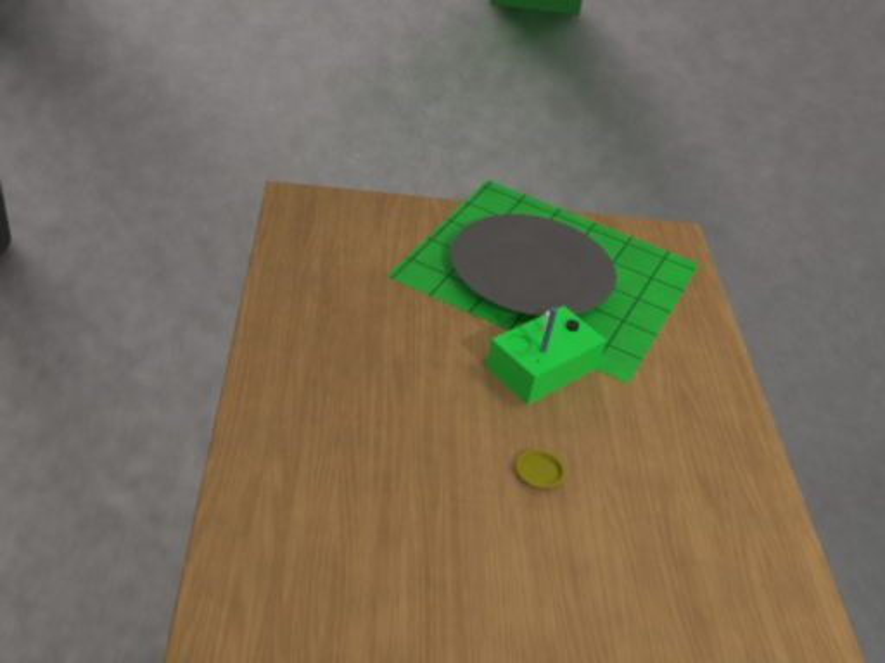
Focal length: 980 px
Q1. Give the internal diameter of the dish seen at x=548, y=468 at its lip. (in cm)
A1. 4.6

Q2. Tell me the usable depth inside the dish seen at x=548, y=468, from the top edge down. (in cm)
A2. 0.6

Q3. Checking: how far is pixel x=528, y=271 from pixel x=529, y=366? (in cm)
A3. 24.6

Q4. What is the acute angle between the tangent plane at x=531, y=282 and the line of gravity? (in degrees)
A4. 90

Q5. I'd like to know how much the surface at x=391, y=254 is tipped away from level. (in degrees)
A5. 0

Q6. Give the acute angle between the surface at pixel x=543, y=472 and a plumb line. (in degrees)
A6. 90

